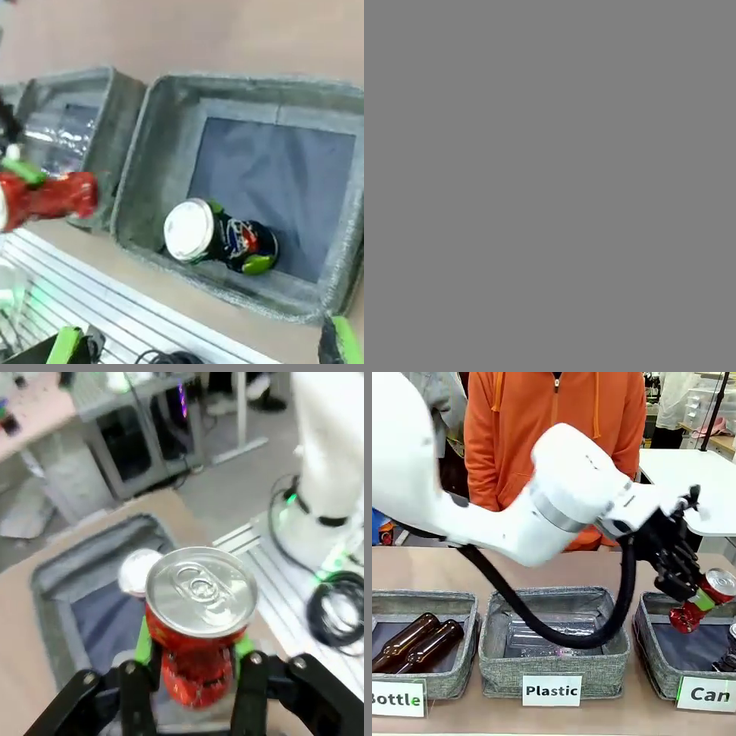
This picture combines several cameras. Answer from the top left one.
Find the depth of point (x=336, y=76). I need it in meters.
0.46
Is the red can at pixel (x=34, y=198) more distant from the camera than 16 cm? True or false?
True.
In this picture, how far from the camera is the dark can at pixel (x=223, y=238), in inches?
15
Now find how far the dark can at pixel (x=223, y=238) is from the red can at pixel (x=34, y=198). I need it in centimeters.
17
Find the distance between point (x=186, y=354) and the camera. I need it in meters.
0.66
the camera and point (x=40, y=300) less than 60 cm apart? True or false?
False.
